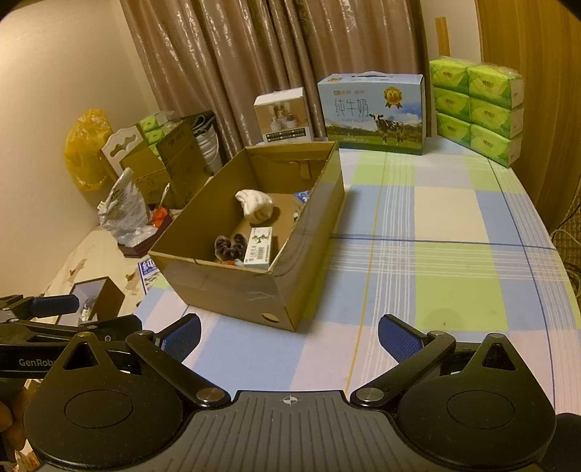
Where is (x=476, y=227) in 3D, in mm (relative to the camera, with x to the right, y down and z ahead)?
(352, -45, 424)

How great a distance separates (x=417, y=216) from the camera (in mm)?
482

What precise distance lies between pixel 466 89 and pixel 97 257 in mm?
1695

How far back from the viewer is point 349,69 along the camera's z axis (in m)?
1.255

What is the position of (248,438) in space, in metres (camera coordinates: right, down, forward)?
(-0.008, 0.037, 0.044)

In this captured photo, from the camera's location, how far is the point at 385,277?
0.407 metres

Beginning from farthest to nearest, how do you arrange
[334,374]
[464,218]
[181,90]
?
[181,90], [464,218], [334,374]

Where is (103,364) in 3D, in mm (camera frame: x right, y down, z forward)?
(-52, 32, 59)

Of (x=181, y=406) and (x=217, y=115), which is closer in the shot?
(x=181, y=406)

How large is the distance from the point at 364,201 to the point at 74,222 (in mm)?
1680

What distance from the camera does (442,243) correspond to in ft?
1.384

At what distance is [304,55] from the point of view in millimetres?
1242

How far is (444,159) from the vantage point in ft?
1.963

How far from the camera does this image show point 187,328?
0.107m

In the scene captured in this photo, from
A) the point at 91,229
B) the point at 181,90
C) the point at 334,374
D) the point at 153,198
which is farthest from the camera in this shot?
the point at 181,90

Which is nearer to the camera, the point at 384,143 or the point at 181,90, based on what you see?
the point at 384,143

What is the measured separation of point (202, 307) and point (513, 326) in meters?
0.491

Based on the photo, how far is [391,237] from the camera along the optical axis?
1.523ft

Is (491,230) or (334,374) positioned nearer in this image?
(334,374)

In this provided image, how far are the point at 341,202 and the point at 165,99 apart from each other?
5.941 ft

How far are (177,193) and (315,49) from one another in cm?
109.6

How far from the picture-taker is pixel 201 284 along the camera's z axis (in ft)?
1.200

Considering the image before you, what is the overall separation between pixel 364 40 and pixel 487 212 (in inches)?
48.66
